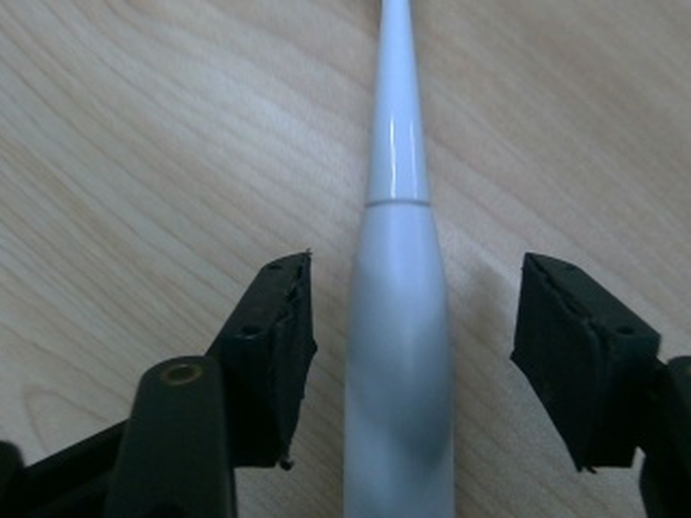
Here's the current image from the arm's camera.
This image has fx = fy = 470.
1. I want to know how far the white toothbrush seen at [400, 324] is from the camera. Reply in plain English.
The white toothbrush seen at [400, 324] sits about 0.087 m away.
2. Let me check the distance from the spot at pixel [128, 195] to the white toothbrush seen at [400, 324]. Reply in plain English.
It's about 0.084 m.
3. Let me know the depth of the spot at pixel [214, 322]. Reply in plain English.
0.124 m.
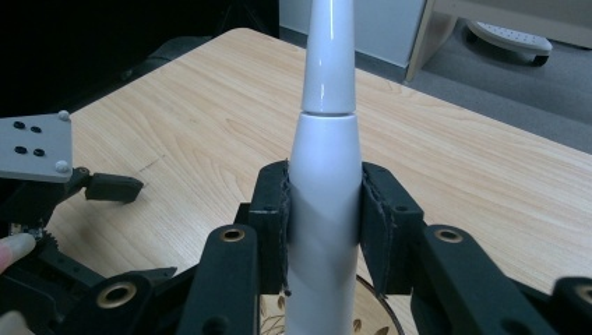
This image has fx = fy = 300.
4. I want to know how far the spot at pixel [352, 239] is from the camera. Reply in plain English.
The spot at pixel [352, 239] sits about 0.093 m away.
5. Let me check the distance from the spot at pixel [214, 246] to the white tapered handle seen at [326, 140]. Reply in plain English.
It's about 0.041 m.
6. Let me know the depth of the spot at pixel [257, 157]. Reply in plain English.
0.312 m.
